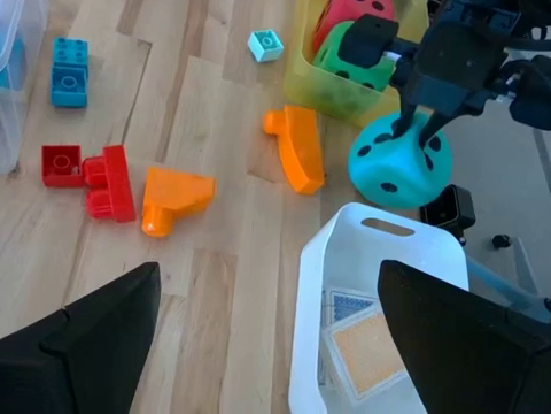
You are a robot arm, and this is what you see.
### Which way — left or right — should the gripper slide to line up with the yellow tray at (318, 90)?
right

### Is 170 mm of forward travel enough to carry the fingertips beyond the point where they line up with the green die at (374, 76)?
Nope

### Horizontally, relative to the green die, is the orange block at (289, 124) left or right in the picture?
left

